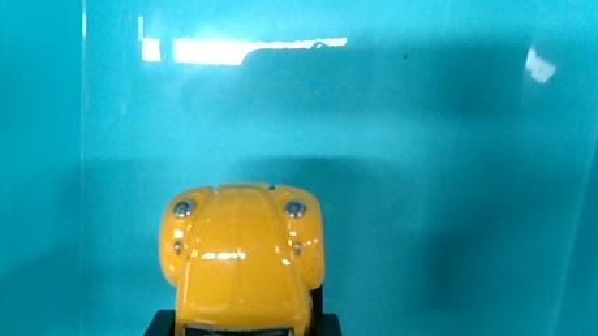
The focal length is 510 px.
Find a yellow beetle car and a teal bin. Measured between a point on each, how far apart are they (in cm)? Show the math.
Yellow beetle car: at (242, 261), depth ≈ 13.5 cm
Teal bin: at (431, 39), depth ≈ 20.2 cm
Offset in the image plane ≈ 10.5 cm
Depth offset = 20.2 − 13.5 = 6.7 cm
Total distance = √(offset in the image plane² + depth offset²) = √(10.5² + 6.7²) = 12.5 cm
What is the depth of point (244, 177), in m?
0.221
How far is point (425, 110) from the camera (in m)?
0.209
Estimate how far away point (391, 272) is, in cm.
22.5
